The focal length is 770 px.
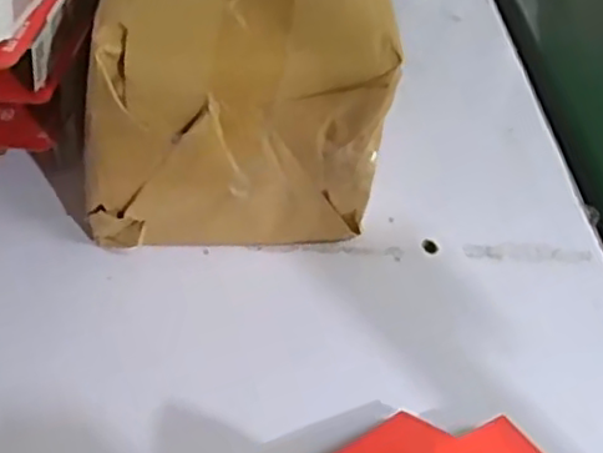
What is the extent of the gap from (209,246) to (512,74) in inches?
19.30

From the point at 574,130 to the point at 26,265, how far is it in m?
0.617

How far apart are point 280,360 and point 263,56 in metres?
0.251

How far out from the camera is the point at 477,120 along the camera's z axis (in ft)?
3.166

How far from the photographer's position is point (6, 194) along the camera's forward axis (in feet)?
2.471

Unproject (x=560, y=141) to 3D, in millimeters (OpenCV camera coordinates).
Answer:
(287, -96, 892)

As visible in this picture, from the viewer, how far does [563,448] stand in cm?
60.8

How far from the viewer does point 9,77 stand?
26.14 inches

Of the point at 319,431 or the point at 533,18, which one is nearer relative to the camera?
the point at 319,431

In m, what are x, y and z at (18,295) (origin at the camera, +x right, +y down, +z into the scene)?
(-0.255, 0.062, 0.673)

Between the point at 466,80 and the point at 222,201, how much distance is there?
468 millimetres

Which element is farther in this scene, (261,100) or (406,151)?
(406,151)

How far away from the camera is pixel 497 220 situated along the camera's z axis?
2.765ft

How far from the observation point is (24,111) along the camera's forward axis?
744 mm

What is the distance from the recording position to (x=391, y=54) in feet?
2.007

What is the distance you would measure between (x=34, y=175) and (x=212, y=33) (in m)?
0.282

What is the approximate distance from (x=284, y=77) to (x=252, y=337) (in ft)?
0.733

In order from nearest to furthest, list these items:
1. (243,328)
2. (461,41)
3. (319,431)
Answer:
1. (319,431)
2. (243,328)
3. (461,41)

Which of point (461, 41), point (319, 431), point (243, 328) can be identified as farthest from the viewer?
point (461, 41)

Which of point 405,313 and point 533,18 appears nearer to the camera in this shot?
point 405,313

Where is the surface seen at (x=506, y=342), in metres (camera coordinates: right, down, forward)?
(0.172, 0.098, 0.676)

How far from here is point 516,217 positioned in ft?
2.736

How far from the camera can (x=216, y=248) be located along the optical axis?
0.723 meters
